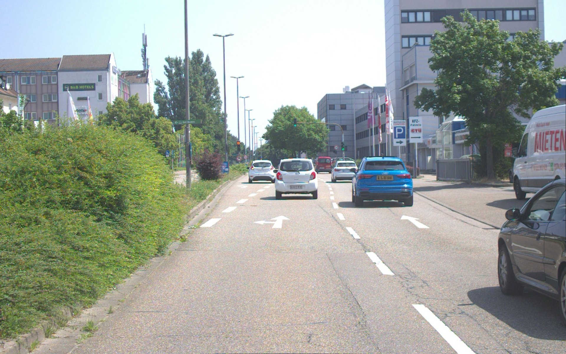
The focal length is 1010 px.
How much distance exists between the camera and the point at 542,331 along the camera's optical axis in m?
8.90

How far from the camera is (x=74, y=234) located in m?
9.96

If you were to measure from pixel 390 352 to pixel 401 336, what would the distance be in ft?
2.36

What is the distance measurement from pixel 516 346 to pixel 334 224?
15.0m

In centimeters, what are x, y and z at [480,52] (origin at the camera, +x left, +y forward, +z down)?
(-916, 4629, -548)

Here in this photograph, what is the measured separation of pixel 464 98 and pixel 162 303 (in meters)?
36.4

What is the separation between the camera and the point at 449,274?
13.4 meters

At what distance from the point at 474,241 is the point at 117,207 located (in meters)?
8.52

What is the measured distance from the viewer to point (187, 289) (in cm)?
1181

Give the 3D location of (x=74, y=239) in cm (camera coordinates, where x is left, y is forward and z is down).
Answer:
(204, 997, 64)

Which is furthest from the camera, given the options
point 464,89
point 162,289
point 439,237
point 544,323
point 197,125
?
point 464,89

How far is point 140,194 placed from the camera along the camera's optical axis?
13150mm

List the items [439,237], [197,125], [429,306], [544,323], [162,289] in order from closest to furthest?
[544,323], [429,306], [162,289], [439,237], [197,125]

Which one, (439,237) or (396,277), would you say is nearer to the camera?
(396,277)

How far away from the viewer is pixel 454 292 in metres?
11.7

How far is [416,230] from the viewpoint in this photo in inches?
837

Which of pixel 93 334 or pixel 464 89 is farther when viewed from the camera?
pixel 464 89

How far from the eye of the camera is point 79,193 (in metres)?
11.8

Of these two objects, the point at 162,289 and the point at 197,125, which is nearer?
the point at 162,289

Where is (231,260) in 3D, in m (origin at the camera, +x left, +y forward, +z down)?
(0.75, 15.10, 1.29)

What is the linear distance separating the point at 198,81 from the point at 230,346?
2941 cm

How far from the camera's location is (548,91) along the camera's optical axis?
46527 millimetres

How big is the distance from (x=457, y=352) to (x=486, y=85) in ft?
129
